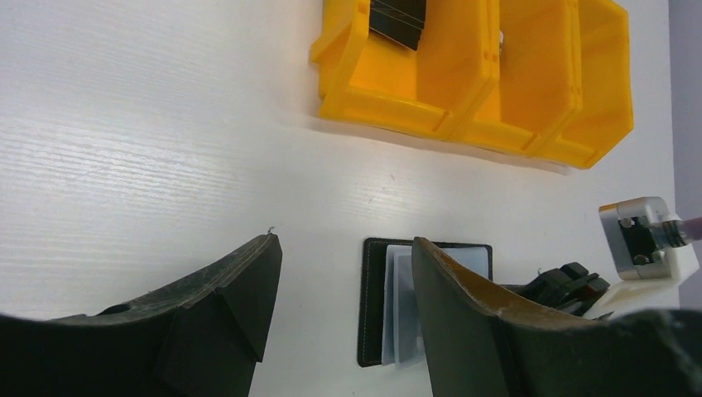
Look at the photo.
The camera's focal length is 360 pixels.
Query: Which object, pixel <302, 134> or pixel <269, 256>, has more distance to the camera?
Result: pixel <302, 134>
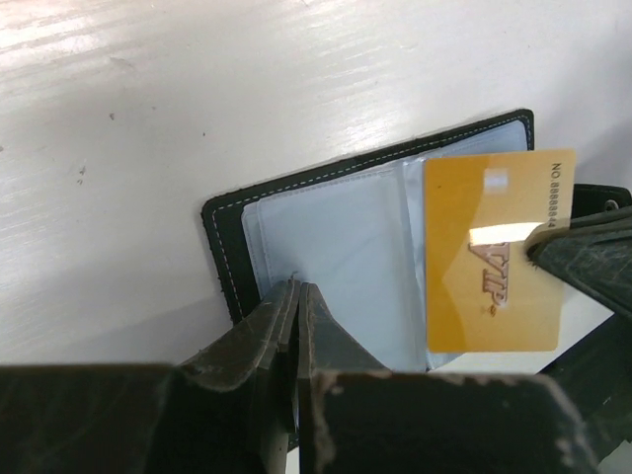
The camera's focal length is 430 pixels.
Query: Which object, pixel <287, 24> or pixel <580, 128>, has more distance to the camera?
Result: pixel <580, 128>
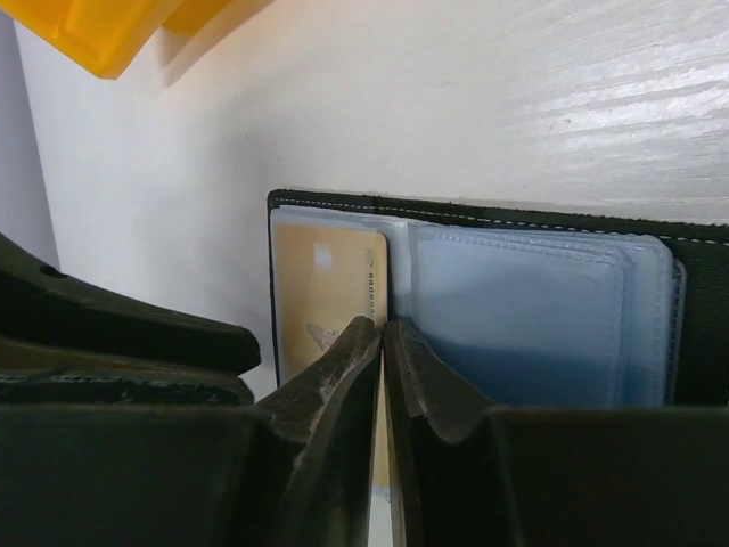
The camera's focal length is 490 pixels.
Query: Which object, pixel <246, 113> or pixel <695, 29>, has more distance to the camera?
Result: pixel <246, 113>
